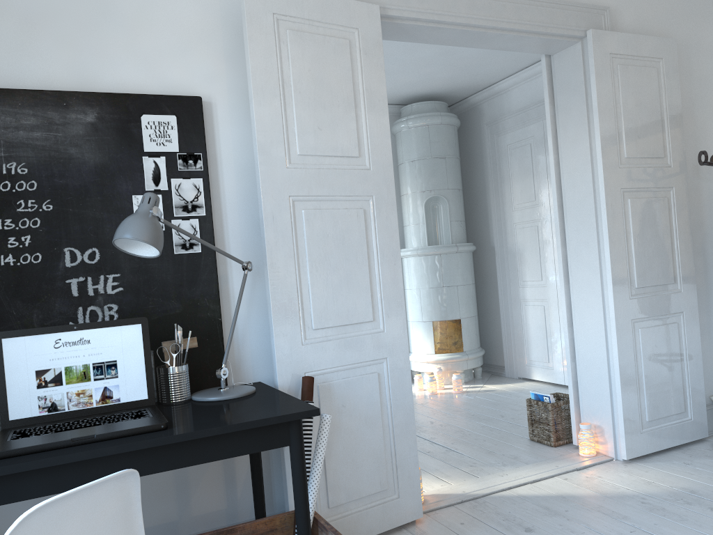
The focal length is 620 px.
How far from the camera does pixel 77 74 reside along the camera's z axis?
232 centimetres

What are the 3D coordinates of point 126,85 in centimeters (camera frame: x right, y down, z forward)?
(-89, -75, 239)

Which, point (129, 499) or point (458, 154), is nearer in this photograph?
point (129, 499)

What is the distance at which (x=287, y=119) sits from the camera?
98.7 inches

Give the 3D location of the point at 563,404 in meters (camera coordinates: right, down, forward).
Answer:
(1.27, 0.77, 3.77)

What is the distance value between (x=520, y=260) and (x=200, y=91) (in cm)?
397

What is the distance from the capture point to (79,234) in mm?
2256

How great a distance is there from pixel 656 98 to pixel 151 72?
8.97ft

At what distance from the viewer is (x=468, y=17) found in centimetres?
304

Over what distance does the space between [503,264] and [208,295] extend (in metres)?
4.08

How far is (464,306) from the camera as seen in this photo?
5.89 m

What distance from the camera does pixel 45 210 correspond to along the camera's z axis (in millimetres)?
2213

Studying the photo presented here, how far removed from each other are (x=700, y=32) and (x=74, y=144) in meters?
3.65

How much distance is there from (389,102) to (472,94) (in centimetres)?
82

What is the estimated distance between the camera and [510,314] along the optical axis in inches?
235

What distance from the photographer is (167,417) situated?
1919 mm

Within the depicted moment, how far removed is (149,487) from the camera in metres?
2.39

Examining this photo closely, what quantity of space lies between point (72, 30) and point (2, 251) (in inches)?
34.2

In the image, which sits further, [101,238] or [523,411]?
[523,411]

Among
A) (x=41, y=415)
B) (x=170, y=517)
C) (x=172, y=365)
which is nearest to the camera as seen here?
(x=41, y=415)

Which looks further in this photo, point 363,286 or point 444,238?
point 444,238

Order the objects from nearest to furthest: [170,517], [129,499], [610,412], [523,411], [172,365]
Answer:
[129,499] → [172,365] → [170,517] → [610,412] → [523,411]

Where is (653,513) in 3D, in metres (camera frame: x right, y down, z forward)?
(1.30, 1.02, 2.69)
